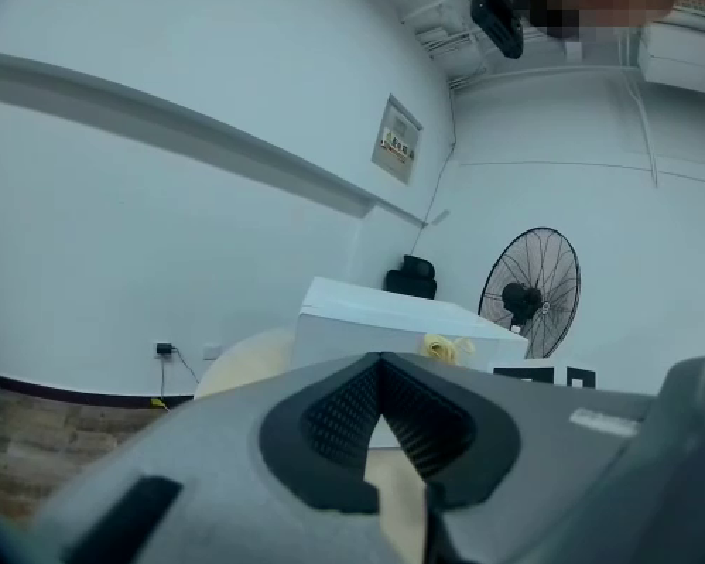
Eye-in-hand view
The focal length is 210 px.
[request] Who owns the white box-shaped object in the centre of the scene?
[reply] The photo cannot show that.
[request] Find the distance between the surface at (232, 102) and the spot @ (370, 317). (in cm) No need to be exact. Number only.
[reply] 103
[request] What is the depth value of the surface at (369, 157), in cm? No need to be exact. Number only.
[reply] 120
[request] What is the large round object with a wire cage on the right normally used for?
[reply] It is a fan, normally used to circulate air and cool a room.
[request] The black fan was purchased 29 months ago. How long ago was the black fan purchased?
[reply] 29 months ago.
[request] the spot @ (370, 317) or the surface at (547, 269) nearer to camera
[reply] spot @ (370, 317)
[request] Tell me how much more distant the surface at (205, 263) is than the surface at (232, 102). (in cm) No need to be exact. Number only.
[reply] 30
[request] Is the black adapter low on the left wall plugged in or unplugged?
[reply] The black adapter is plugged into the wall.
